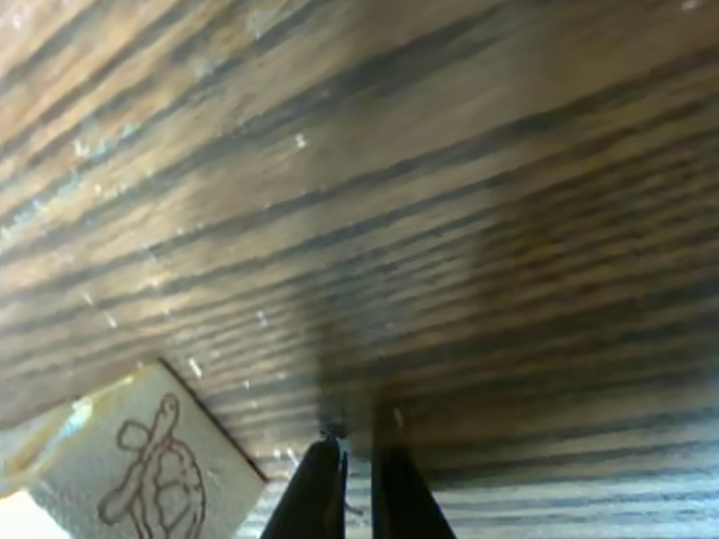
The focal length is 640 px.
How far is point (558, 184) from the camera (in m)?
0.07
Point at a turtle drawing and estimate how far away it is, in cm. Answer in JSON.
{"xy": [157, 496], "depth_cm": 9.8}
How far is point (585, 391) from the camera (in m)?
0.08
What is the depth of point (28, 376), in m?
0.13
